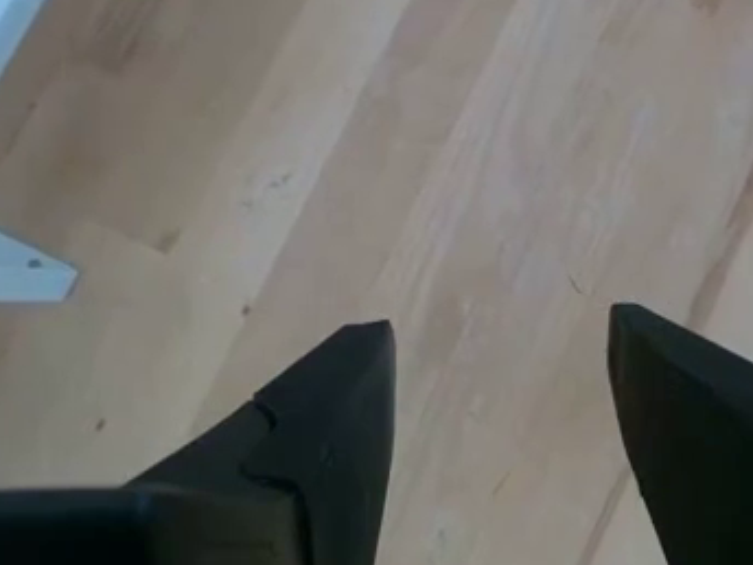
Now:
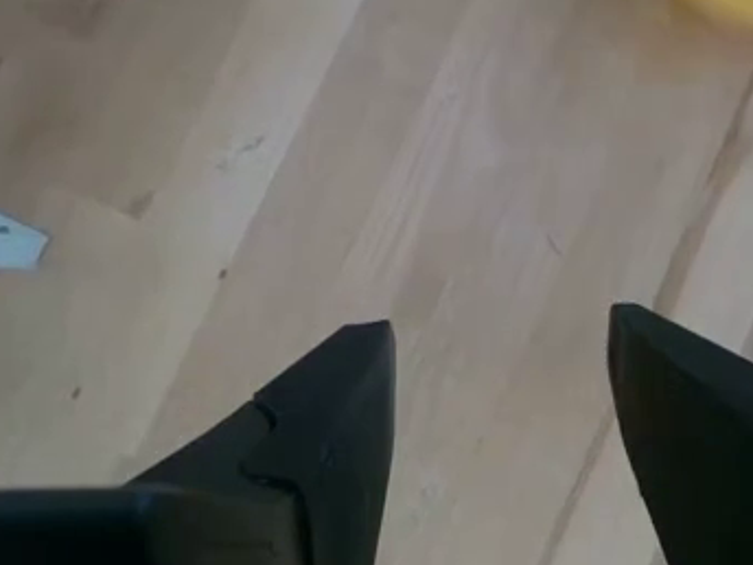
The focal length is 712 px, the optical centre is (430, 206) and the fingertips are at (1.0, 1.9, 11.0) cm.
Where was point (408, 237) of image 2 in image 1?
[428, 279]
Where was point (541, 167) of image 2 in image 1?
[562, 211]
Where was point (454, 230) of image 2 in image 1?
[474, 274]
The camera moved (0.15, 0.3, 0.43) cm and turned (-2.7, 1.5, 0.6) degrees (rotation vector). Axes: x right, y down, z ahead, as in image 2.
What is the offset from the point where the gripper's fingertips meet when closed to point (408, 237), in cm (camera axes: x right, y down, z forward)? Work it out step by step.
In image 1: (428, 279)
Lens distortion: small
Corrected for the turn = (428, 279) rotated by (2.7, -1.5, -0.6) degrees = (410, 245)
Disparity in y = 245 - 237 = 8 px, too small to triangulate
Depth by eye ≈ 33.2 cm
Right of the camera = (x - centre x) · depth / focal length = (408 - 430) · 33.2 / 712 = -1.0 cm
Down from the camera = (y - centre y) · depth / focal length = (237 - 206) · 33.2 / 712 = 1.4 cm
Offset = (right, down, depth) - fingertips = (-1.0, 1.4, 33.2) - (1.0, 1.9, 11.0) = (-2.0, -0.5, 22.2) cm
Between the fingers? no
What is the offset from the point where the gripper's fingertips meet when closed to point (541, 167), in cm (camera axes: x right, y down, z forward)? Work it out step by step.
In image 1: (562, 211)
Lens distortion: small
Corrected for the turn = (562, 211) rotated by (2.7, -1.5, -0.6) degrees = (543, 176)
Disparity in y = 176 - 167 = 9 px, too small to triangulate
Depth by eye ≈ 33.7 cm
Right of the camera = (x - centre x) · depth / focal length = (541 - 430) · 33.7 / 712 = 5.3 cm
Down from the camera = (y - centre y) · depth / focal length = (167 - 206) · 33.7 / 712 = -1.8 cm
Offset = (right, down, depth) - fingertips = (5.3, -1.8, 33.7) - (1.0, 1.9, 11.0) = (4.3, -3.7, 22.7) cm
Between the fingers? no
